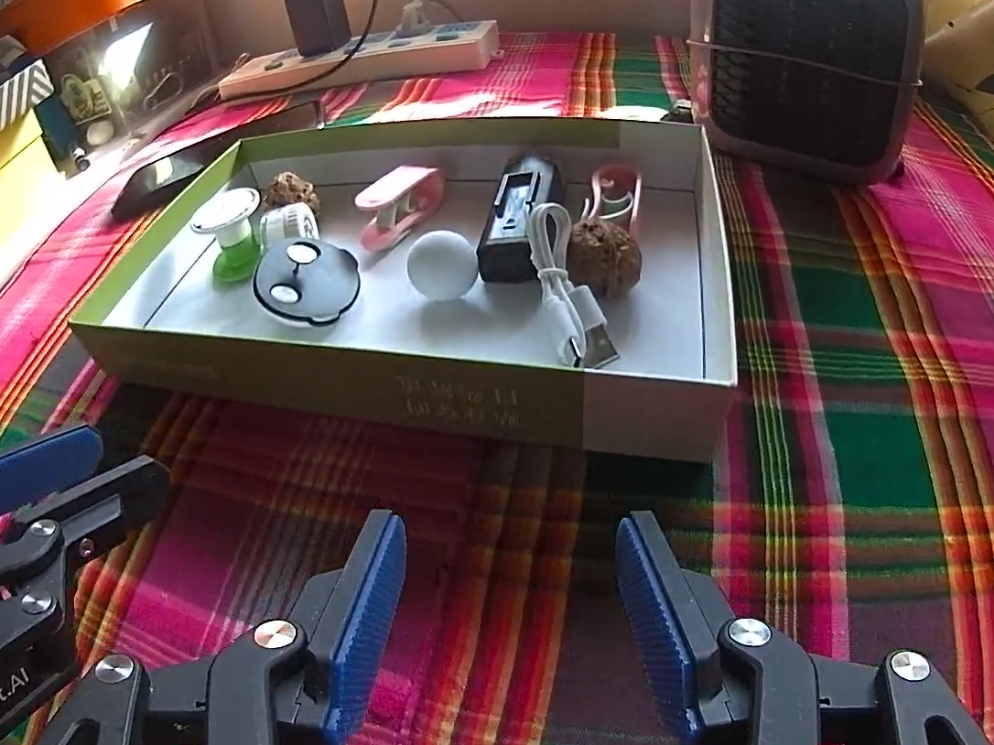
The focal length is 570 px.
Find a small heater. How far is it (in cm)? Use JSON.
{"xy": [807, 15], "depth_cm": 18.5}
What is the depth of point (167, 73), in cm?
48.2
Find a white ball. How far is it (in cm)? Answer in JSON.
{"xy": [441, 258], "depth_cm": 19.4}
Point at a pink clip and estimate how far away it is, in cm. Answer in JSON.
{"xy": [405, 197], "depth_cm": 22.9}
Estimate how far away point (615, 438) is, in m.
0.152
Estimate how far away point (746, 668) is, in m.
0.070
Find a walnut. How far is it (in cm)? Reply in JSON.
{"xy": [603, 258], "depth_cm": 18.2}
